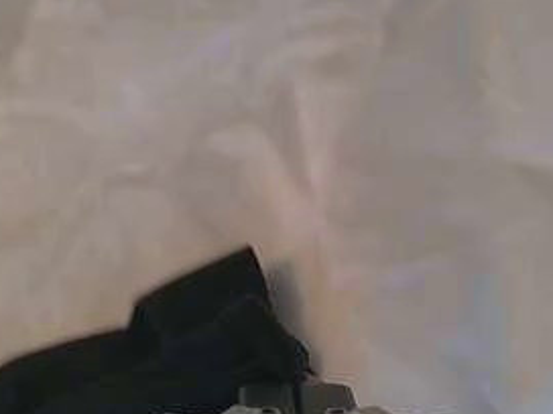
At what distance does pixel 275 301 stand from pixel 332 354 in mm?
52

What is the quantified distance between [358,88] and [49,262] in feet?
0.712

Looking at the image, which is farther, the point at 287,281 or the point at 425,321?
the point at 287,281

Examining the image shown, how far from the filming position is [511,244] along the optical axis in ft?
1.013

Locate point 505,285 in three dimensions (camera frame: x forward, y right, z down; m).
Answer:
(0.297, 0.084, 0.029)

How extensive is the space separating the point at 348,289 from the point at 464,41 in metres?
0.162

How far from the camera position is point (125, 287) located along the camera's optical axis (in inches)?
16.82

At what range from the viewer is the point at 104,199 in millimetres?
522

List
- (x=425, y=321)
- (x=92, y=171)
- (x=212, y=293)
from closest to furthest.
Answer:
(x=425, y=321), (x=212, y=293), (x=92, y=171)

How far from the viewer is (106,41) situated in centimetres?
72.7

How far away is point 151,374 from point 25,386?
0.309 ft

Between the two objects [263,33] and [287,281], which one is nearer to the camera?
[287,281]

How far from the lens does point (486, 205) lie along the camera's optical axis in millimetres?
330

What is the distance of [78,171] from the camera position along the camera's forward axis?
580 mm

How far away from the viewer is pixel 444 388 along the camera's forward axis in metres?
0.280

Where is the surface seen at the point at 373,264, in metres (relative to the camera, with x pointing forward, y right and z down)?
(0.339, 0.041, 0.025)

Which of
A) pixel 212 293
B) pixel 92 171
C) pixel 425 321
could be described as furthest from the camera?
pixel 92 171

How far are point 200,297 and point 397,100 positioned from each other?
0.481 feet

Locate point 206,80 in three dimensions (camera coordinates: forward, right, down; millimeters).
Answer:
(579, -51, -92)

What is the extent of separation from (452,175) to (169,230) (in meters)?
0.170

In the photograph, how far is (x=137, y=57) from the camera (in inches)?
26.29

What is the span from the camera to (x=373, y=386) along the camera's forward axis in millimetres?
295
